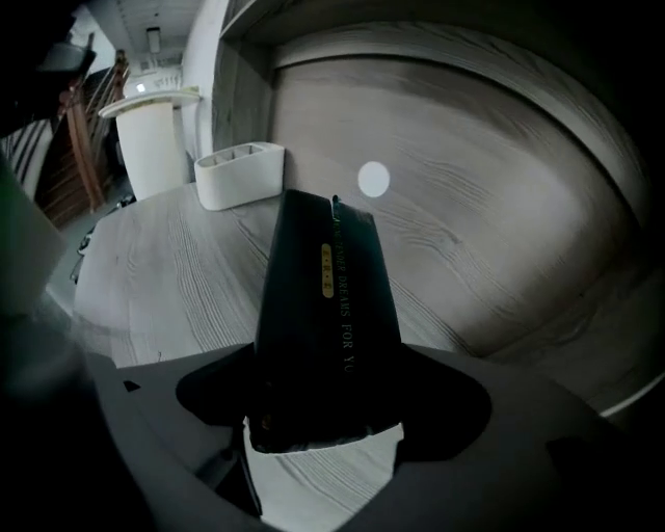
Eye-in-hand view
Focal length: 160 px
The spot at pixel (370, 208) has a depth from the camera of 219 millimetres.
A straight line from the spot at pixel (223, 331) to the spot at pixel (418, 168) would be 279 millimetres long.
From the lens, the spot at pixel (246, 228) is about 241 millimetres away.
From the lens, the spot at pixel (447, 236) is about 161 millimetres away.
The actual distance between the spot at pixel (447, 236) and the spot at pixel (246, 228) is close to 293 millimetres.
